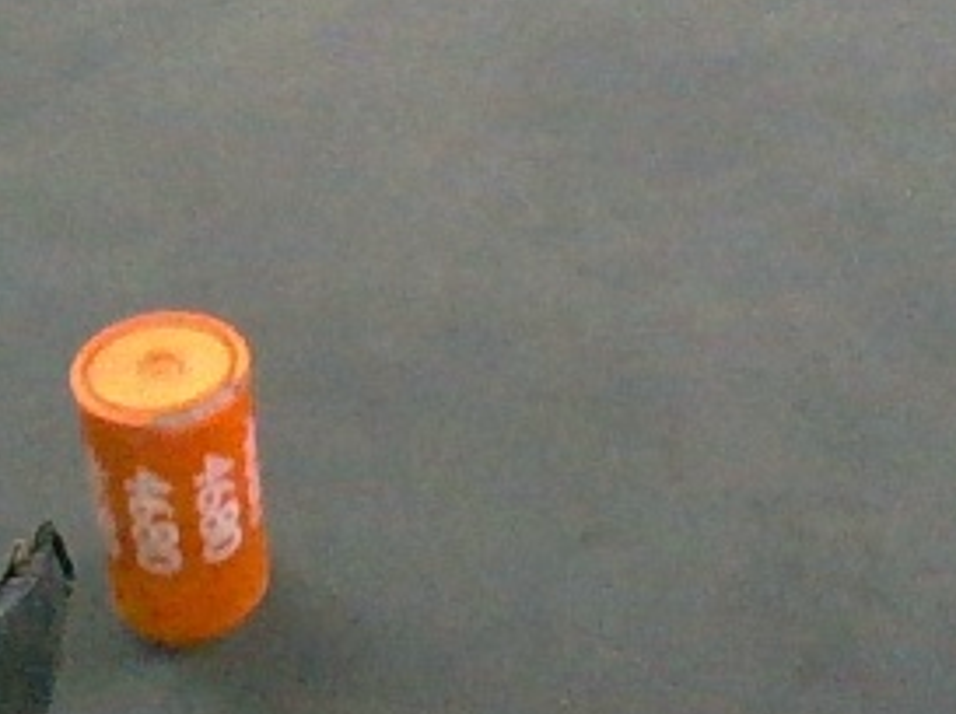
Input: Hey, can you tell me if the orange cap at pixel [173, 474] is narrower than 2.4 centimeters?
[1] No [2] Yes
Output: 1
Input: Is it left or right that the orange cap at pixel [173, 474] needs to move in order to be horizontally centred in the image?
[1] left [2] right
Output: 2
